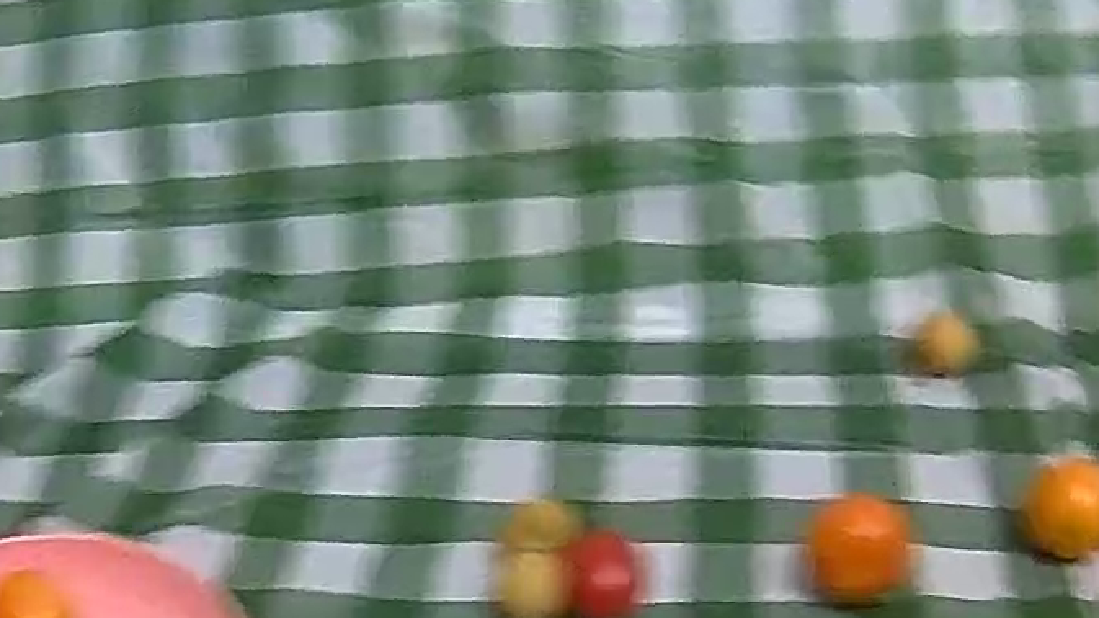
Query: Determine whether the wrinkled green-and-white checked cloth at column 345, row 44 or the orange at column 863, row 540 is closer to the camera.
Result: orange
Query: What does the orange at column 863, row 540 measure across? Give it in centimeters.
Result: 3.6
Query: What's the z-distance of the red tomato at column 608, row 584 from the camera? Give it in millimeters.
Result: 430
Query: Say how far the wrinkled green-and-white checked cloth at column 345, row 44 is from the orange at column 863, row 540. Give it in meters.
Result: 0.403
